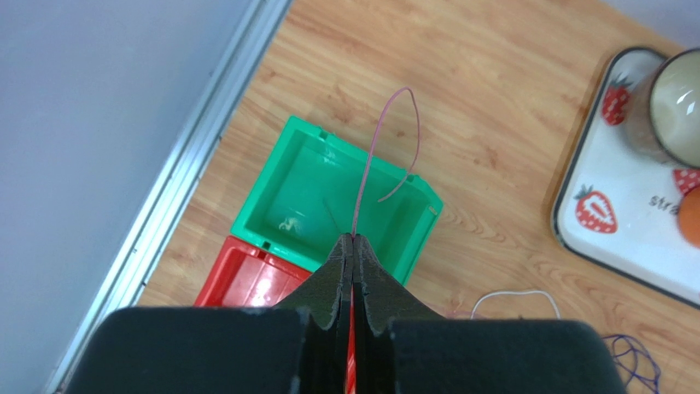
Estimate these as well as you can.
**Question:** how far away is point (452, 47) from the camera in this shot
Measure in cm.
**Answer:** About 41.7 cm.

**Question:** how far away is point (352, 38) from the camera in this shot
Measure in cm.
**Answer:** About 40.7 cm.

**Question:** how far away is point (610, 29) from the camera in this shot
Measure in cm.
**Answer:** About 43.5 cm.

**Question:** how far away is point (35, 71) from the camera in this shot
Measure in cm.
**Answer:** About 21.9 cm.

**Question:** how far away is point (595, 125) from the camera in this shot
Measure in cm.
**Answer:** About 42.4 cm.

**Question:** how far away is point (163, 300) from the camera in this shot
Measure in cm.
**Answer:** About 38.4 cm.

